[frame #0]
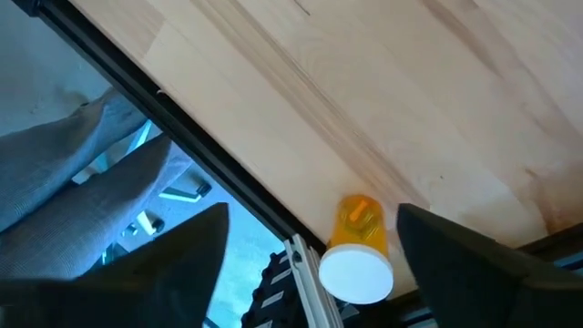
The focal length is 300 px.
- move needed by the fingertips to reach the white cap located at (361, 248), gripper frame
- Right by 30 mm, down by 51 mm and forward by 47 mm
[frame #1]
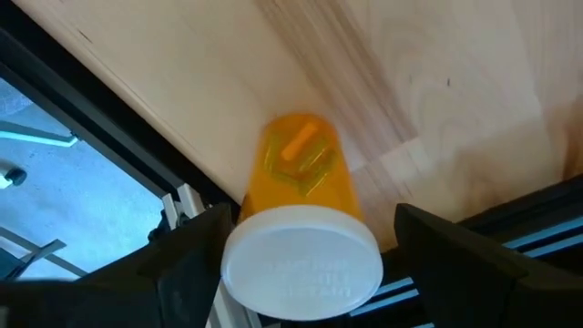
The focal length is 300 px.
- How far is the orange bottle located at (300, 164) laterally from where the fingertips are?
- Left by 7 mm
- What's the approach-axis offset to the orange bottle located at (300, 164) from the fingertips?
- 10 mm
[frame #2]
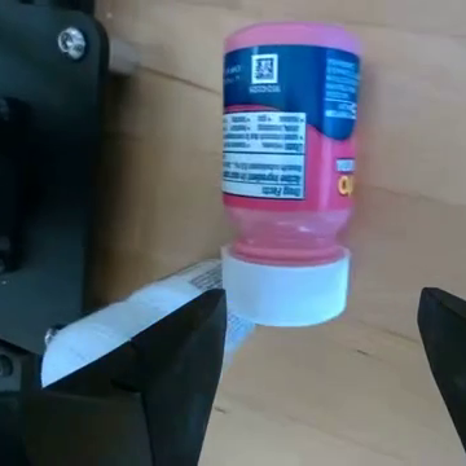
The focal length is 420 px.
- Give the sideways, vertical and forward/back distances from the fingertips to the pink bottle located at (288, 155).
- Left by 7 mm, up by 37 mm and forward by 16 mm
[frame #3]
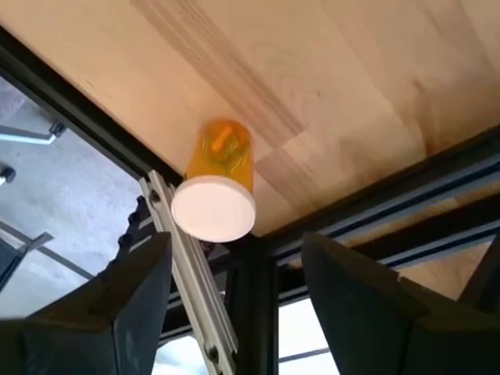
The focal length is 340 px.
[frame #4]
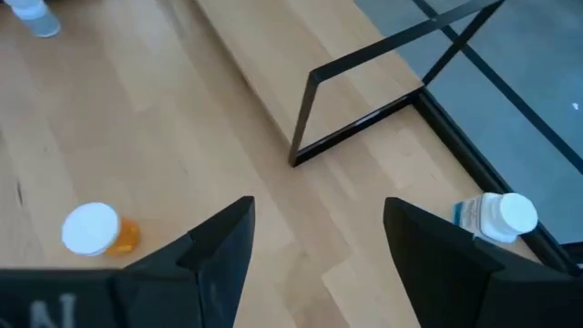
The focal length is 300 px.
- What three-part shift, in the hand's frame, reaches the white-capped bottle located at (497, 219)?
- Right by 196 mm, down by 99 mm and forward by 157 mm
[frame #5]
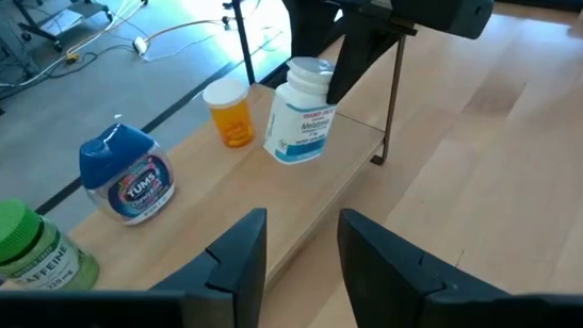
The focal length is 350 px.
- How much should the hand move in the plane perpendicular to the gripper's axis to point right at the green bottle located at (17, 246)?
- Left by 174 mm and down by 68 mm
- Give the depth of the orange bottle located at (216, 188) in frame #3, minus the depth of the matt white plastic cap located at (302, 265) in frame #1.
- 90 mm
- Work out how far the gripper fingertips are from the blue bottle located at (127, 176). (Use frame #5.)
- 204 mm
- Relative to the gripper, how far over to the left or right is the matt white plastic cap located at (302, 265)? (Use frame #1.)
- Left by 7 mm
